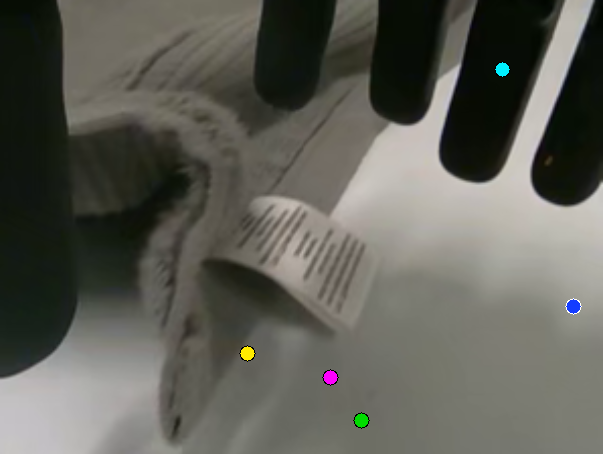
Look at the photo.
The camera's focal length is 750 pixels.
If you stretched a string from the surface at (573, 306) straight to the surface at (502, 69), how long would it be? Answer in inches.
3.0
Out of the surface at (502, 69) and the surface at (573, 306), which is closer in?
surface at (502, 69)
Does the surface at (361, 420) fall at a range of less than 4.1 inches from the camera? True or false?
false
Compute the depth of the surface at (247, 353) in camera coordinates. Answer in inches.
6.5
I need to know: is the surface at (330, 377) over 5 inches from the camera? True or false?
true
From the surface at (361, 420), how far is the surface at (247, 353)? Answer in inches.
1.2
